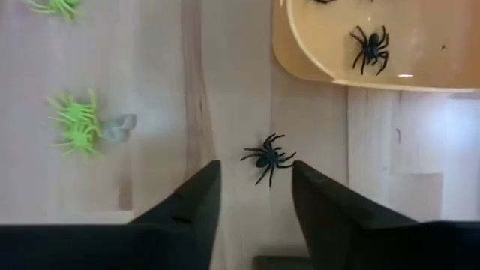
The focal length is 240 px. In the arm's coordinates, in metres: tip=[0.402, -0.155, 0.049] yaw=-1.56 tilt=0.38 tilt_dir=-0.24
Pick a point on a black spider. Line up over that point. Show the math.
Black spider: at (268, 158)
Going straight down, the gripper lands at: (247, 161)
Gap right in the image ≈ 0.014 m
Gap up in the image ≈ 0.002 m
Image right, in the arm's axes = (cos(yaw), sin(yaw)) = (cos(-1.56), sin(-1.56)) = (0.011, -1.000)
Image up, in the arm's axes = (-sin(yaw), cos(yaw)) = (1.000, 0.011)
Move = gap right × image right + gap up × image up = 0.014 × (0.011, -1.000) + 0.002 × (1.000, 0.011) = (0.002, -0.014) m
New position = tip + move = (0.402, -0.155) + (0.002, -0.014) = (0.404, -0.169) m
Distance to move = √(0.002² + (-0.014)²) = 0.014 m
Already lined up (within 0.02 m)? 0.014 < 0.02, so yes
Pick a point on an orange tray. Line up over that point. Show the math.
Orange tray: at (301, 52)
Going straight down, the gripper lands at: (247, 161)
Gap right in the image ≈ 0.015 m
Gap up in the image ≈ 0.052 m
Image right, in the arm's axes = (cos(yaw), sin(yaw)) = (cos(-1.56), sin(-1.56)) = (0.011, -1.000)
Image up, in the arm's axes = (-sin(yaw), cos(yaw)) = (1.000, 0.011)
Move = gap right × image right + gap up × image up = 0.015 × (0.011, -1.000) + 0.052 × (1.000, 0.011) = (0.052, -0.014) m
New position = tip + move = (0.402, -0.155) + (0.052, -0.014) = (0.454, -0.169) m
Distance to move = √(0.052² + (-0.014)²) = 0.054 m
Already lined up (within 0.02 m)? 0.054 ≥ 0.02, so no
